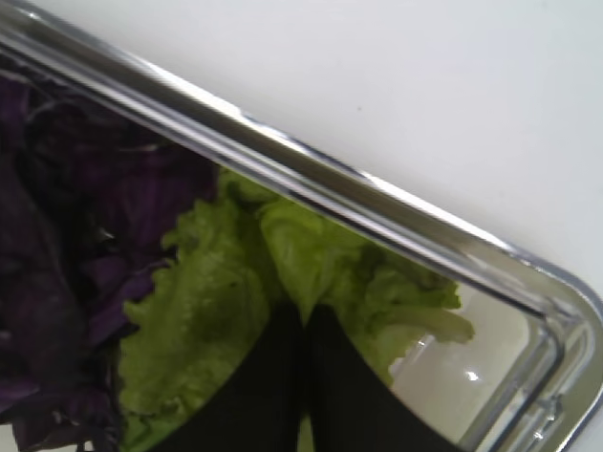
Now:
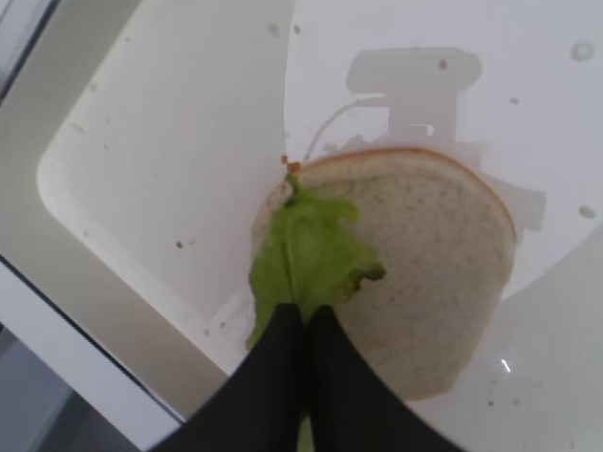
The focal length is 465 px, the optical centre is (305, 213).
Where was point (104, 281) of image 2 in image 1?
out of view
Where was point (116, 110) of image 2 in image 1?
out of view
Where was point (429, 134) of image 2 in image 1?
out of view
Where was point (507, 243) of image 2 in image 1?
out of view
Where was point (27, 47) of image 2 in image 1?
out of view
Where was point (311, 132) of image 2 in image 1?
out of view
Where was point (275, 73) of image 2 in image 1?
out of view
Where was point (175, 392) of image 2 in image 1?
out of view
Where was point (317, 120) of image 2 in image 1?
out of view
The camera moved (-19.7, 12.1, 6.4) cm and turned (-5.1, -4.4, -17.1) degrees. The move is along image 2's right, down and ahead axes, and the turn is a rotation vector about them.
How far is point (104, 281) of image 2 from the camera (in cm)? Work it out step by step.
Same point in image 1: out of view, so can't triangulate
Depth by eye ≈ 19.1 cm
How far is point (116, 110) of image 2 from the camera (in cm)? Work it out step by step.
Same point in image 1: out of view, so can't triangulate
Depth by eye ≈ 17.5 cm
